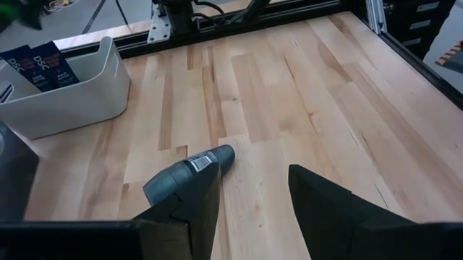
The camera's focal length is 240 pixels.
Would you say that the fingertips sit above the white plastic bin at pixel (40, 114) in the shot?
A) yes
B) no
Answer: B) no
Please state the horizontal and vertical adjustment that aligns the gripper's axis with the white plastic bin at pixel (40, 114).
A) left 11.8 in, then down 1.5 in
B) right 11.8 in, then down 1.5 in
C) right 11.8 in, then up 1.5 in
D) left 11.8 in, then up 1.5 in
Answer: A) left 11.8 in, then down 1.5 in
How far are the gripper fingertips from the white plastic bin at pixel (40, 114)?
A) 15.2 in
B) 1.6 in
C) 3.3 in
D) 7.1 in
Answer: A) 15.2 in
